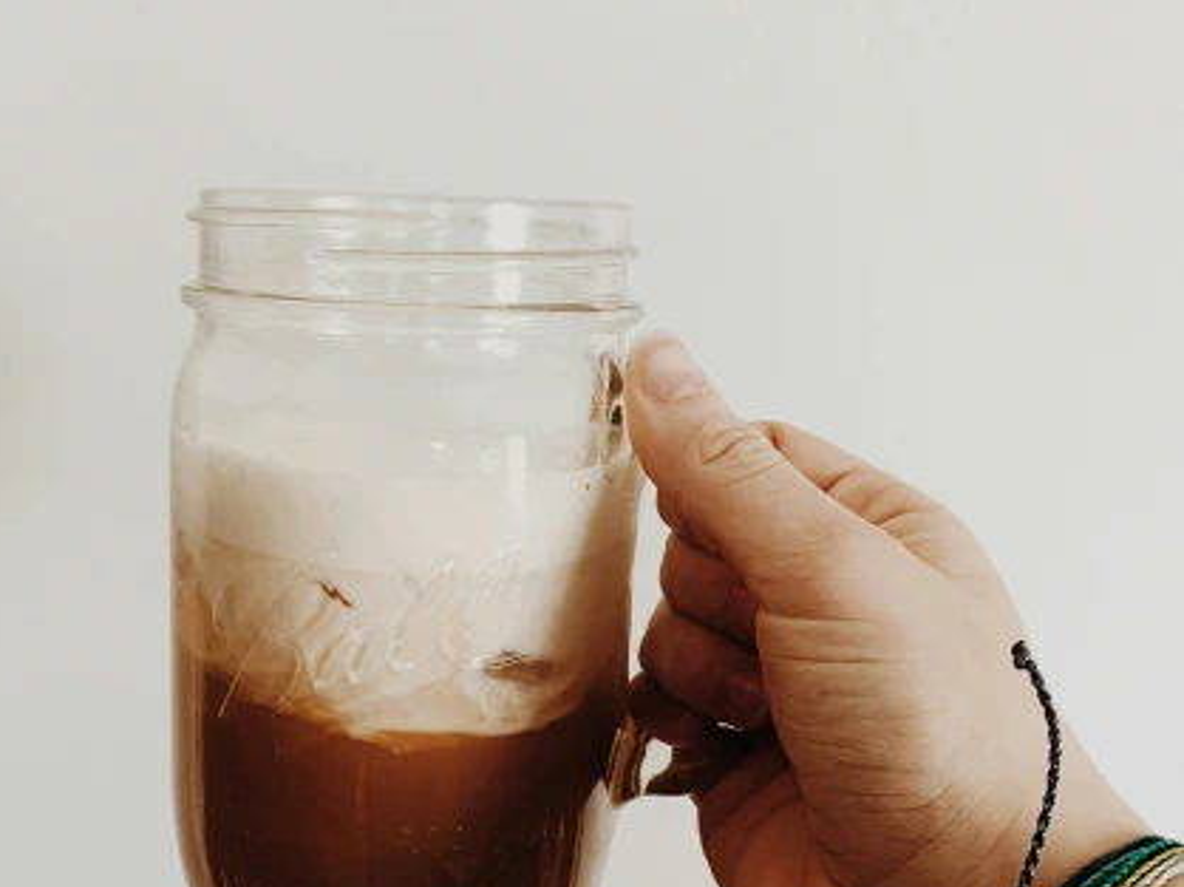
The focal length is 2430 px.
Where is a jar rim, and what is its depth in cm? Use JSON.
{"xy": [437, 222], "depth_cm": 40.5}
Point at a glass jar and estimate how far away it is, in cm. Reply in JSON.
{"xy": [400, 576], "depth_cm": 39.4}
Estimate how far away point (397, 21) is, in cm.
46.6
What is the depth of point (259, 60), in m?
0.47
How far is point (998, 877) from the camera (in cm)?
45.3
